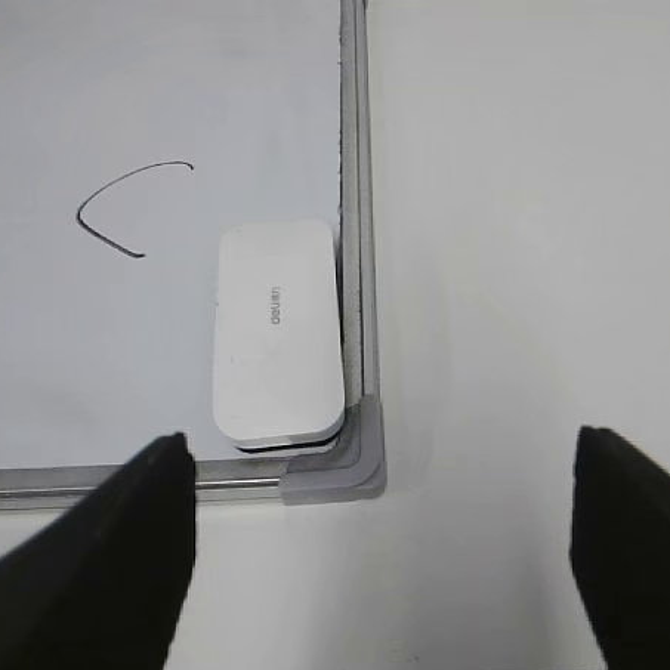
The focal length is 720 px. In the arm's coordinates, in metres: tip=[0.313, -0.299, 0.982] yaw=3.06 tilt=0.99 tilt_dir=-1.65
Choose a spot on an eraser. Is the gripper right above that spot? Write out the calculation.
Eraser: pixel (275, 330)
Where the gripper would land: (378, 653)
Error right in the image ≈ -0.048 m
Error up in the image ≈ 0.149 m
Image right, in the arm's axes = (cos(yaw), sin(yaw)) = (cos(3.06), sin(3.06)) = (-0.997, 0.082)
Image up, in the arm's axes = (-sin(yaw), cos(yaw)) = (-0.082, -0.997)
Move = error right × image right + error up × image up = -0.048 × (-0.997, 0.082) + 0.149 × (-0.082, -0.997) = (0.036, -0.152) m
Target = tip + move = (0.313, -0.299) + (0.036, -0.152) = (0.349, -0.451) m
Distance to move = √(0.036² + (-0.152)²) = 0.156 m
Lined up (within 0.02 m)? 0.156 ≥ 0.02, so no
